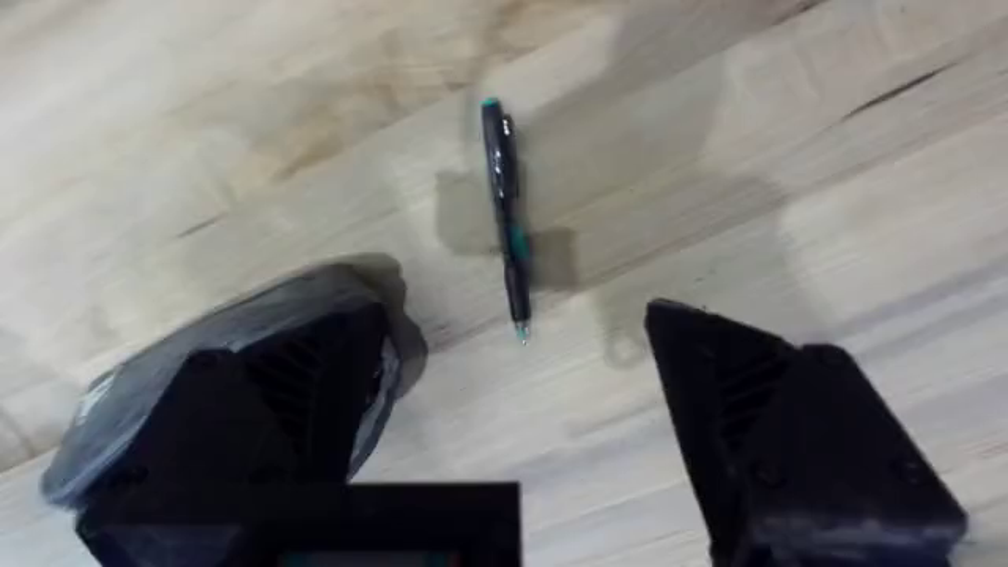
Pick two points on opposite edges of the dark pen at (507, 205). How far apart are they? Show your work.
Actual span ≈ 14.6 cm
Opposite edges: (494, 99), (525, 343)
Span in the image = √((525 - 494)² + (343 - 99)²) = 246 px
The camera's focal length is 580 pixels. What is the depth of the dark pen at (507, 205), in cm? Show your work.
Distance = focal length × actual span / span in the image = 580 × 14.6 / 246 = 34.4 cm
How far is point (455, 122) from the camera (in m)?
0.33
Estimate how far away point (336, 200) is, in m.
0.35
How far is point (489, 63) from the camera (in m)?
0.32
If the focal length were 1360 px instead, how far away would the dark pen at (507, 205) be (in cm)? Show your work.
Distance = focal length × actual span / span in the image = 1360 × 14.6 / 246 = 80.7 cm
